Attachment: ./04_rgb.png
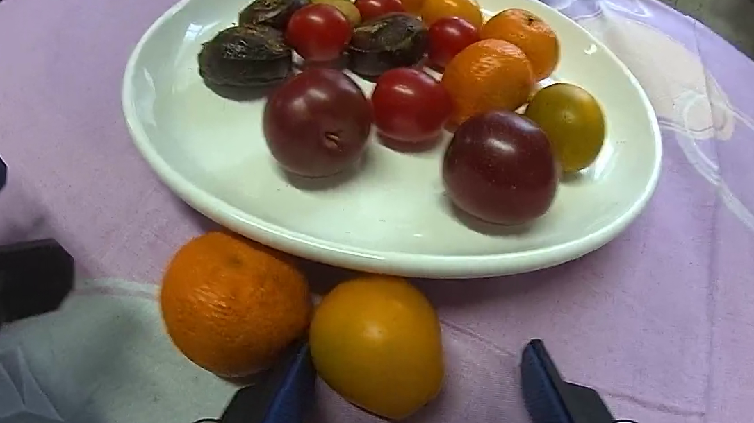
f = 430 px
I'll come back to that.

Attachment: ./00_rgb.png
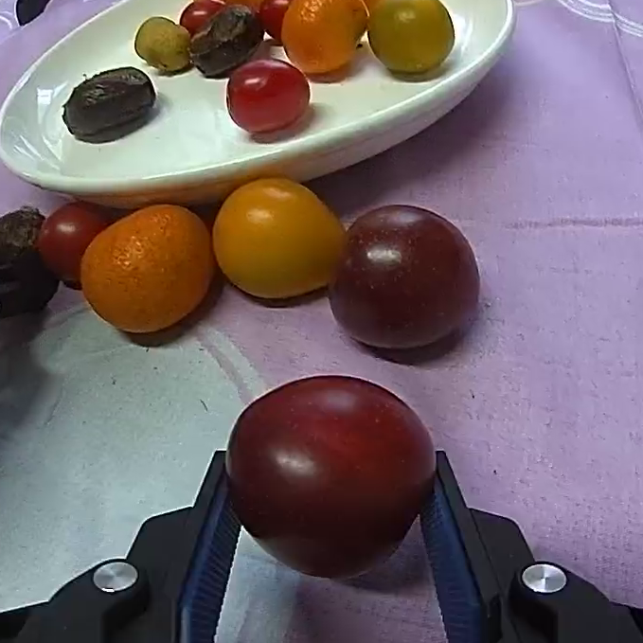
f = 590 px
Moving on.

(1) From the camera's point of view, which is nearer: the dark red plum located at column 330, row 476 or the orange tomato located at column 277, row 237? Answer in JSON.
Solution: {"value": "dark red plum"}
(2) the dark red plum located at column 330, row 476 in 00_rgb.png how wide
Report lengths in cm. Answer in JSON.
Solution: {"value_cm": 3.9}
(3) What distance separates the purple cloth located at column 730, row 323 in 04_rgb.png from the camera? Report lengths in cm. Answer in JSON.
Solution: {"value_cm": 15.8}
